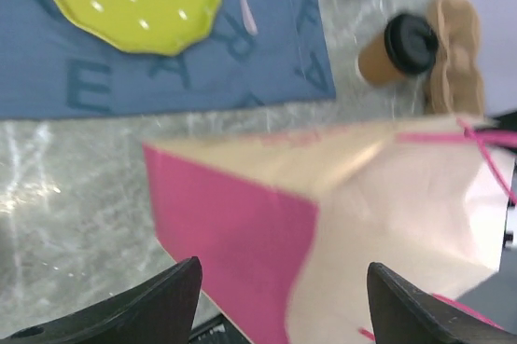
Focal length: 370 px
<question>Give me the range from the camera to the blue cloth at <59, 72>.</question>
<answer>377 mm</answer>
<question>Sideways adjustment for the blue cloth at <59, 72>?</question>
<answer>left: 246 mm</answer>
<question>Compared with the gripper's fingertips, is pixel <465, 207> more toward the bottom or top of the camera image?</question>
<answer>top</answer>
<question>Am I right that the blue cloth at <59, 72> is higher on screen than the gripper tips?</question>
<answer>yes</answer>
